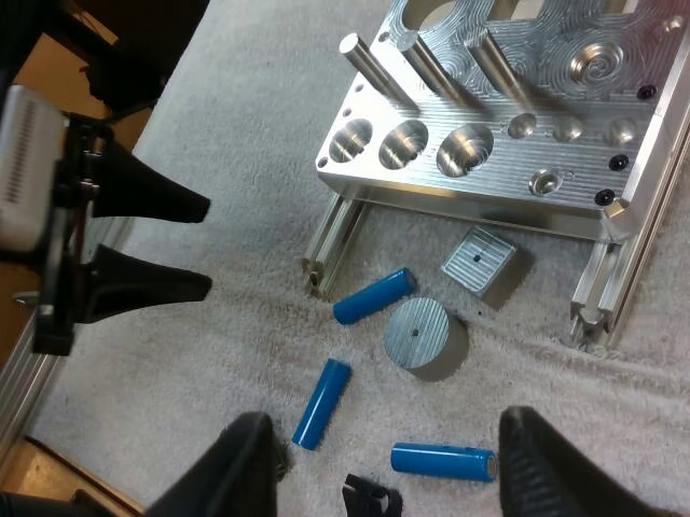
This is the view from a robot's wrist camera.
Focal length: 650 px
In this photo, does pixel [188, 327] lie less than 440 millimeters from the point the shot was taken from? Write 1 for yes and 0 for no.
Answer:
0
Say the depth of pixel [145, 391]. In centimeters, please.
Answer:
Pixel [145, 391] sits about 60.8 centimeters away.
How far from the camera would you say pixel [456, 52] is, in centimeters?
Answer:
About 47.3 centimeters.
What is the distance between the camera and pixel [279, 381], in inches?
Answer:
Roughly 20.4 inches from the viewpoint.
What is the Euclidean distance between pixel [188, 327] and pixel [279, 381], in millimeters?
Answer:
Roughly 138 millimeters in a straight line.
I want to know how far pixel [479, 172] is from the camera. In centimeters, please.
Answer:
I'd say 41.6 centimeters.
